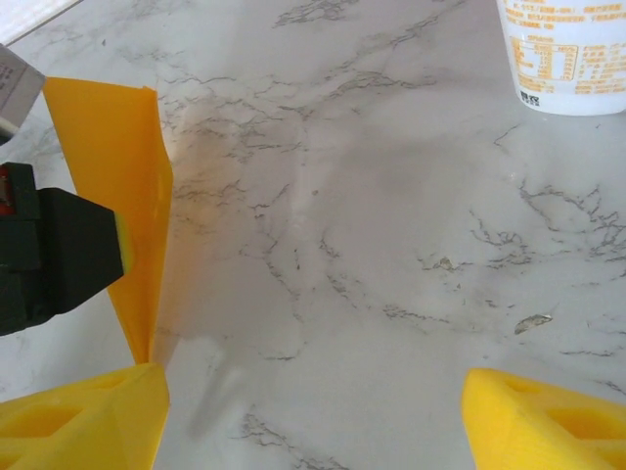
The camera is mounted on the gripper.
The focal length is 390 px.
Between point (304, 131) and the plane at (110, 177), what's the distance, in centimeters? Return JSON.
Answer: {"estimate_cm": 11.9}
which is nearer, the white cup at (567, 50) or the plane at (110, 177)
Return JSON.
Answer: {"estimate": "white cup"}
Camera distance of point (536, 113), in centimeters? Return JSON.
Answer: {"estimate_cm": 18.2}
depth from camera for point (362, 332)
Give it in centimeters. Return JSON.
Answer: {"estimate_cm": 18.9}
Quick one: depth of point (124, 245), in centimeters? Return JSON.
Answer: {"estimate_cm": 20.9}
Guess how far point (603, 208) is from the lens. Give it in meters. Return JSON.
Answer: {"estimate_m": 0.159}
